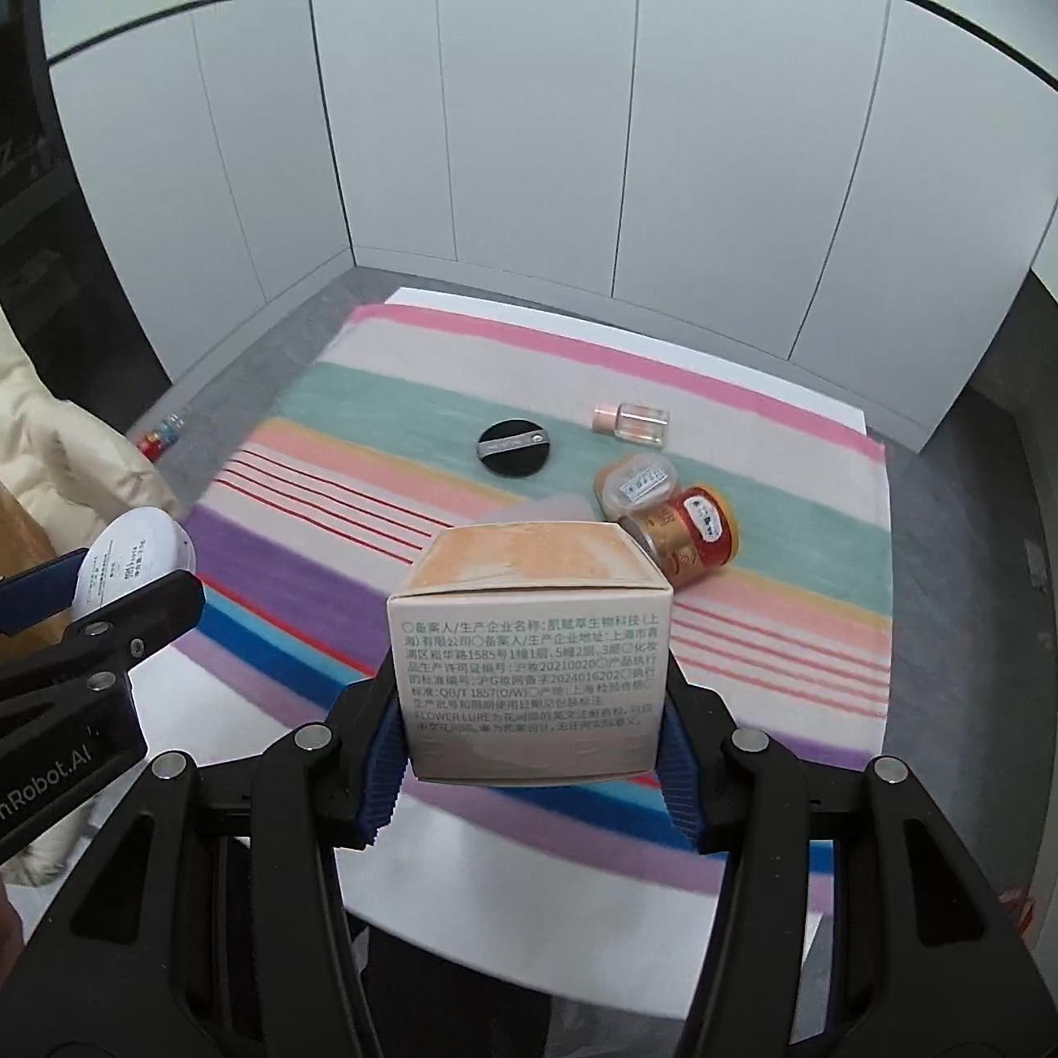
> Would you say the carton located at column 530, row 633 is wider than 2 cm? (yes/no)
yes
> What is the depth of the carton located at column 530, row 633 relative to the small pale bottle, as seen from the camera: closer or farther?
closer
> To put the carton located at column 530, row 633 where the frosted plastic lid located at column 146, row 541 is, should it go right or left in the photo?
left
